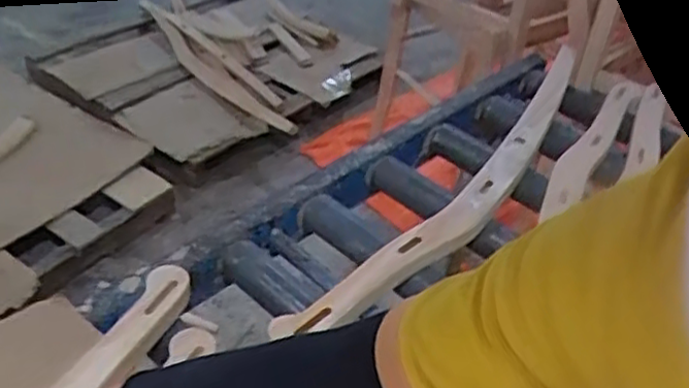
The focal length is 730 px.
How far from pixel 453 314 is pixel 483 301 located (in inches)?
0.78

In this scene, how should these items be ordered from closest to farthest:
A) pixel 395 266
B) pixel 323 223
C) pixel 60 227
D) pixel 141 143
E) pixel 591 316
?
pixel 591 316
pixel 395 266
pixel 323 223
pixel 60 227
pixel 141 143

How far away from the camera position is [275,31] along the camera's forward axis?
2611 millimetres

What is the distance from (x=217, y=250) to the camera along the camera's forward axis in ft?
3.06

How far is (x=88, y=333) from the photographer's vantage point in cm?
84.2

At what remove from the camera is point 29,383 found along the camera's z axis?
2.670 feet

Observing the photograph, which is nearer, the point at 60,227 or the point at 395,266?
the point at 395,266

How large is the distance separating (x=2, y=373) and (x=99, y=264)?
1.08 meters

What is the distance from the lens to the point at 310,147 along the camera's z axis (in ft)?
7.38

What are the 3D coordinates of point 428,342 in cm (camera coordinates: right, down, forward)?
(3.9, 7.0, 34.1)

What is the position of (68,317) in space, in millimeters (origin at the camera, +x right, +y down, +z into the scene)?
(-313, 140, 823)

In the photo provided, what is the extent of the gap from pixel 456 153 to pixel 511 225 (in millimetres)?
280

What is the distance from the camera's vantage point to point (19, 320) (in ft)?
2.58

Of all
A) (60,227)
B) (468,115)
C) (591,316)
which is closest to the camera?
(591,316)

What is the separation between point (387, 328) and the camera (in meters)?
0.37

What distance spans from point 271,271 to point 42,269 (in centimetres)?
106.1

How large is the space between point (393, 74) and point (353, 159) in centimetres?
105.2

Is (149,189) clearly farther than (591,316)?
Yes

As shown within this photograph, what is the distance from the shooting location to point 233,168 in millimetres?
2137

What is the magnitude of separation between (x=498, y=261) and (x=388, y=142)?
830 millimetres

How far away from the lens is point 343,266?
1000 mm

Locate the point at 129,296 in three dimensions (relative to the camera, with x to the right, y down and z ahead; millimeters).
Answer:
(-259, 124, 874)

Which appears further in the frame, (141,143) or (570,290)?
(141,143)
